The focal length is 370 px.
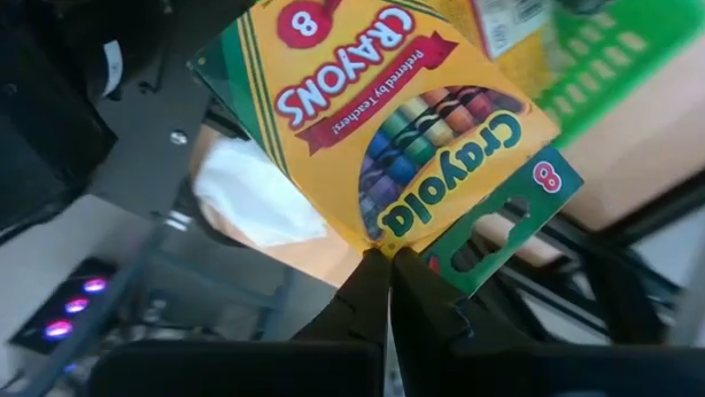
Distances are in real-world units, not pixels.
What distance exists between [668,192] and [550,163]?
213 mm

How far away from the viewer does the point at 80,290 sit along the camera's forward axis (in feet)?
5.762

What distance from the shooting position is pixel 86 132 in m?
0.124

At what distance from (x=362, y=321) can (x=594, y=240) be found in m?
0.276

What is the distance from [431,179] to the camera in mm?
100

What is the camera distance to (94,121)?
0.418 feet

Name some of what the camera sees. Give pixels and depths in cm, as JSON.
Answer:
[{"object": "yellow-green crayon box", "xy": [395, 118], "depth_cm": 10.0}, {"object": "green basket", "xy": [602, 61], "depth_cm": 16.1}]

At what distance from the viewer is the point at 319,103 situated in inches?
3.95

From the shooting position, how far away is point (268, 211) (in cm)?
29.9

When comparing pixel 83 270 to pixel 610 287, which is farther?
pixel 83 270

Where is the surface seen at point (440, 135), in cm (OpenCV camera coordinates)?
(2.4, -1.7, 10.0)

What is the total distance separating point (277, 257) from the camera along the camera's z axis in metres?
0.353

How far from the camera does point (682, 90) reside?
209 millimetres

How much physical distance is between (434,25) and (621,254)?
261 millimetres

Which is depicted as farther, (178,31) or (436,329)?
(178,31)

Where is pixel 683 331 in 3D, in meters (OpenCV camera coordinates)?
(0.193, 0.077, 0.214)

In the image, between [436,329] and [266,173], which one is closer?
[436,329]

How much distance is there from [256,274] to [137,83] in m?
1.416
